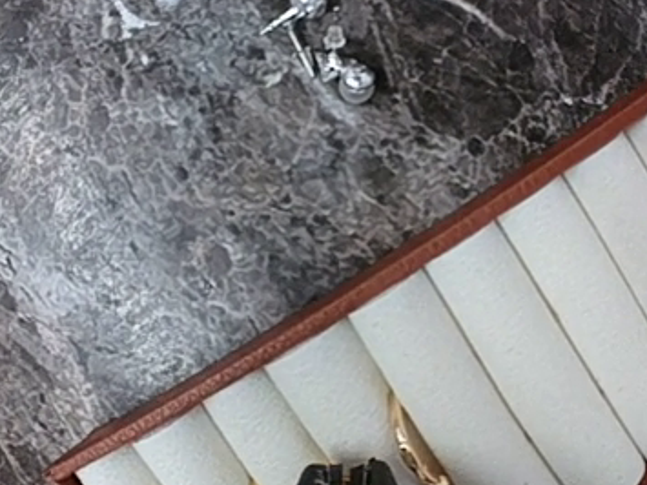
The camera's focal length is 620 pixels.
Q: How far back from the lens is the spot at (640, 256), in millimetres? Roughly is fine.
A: about 96 mm
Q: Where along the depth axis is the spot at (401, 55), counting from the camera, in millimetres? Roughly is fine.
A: about 120 mm
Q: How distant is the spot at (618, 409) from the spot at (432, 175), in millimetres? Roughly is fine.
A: about 57 mm
